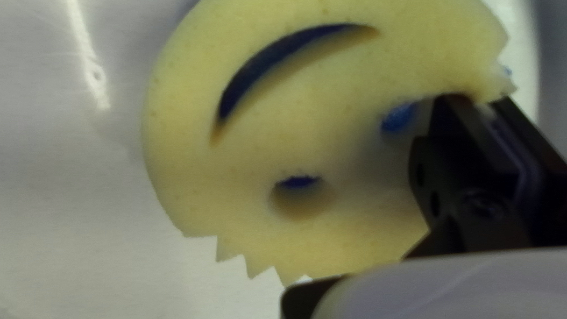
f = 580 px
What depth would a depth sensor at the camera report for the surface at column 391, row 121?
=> 0.154 meters
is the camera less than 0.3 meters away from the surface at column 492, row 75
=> Yes
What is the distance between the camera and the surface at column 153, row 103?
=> 0.147 meters
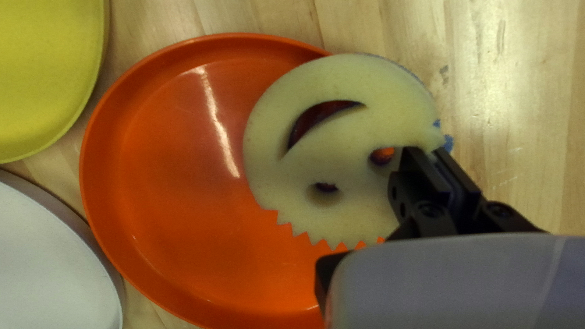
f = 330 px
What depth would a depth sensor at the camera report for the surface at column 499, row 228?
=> 0.103 meters
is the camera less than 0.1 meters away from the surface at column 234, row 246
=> No
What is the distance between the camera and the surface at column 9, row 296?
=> 0.318 meters
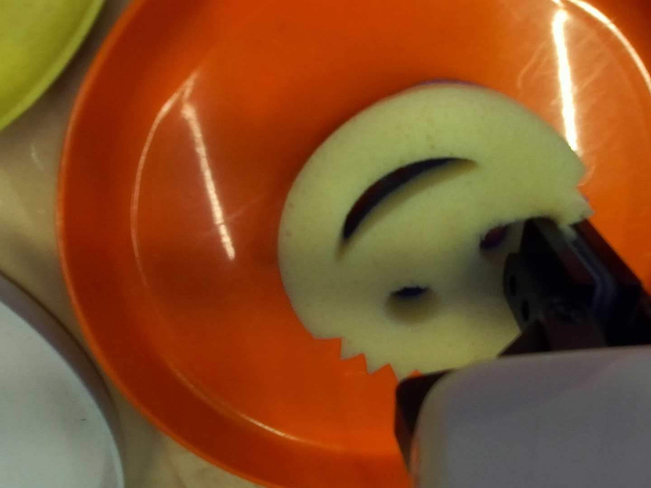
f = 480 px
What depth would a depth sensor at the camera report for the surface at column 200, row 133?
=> 0.177 meters
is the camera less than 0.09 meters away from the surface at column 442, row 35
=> No
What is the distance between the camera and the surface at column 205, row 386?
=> 0.222 meters
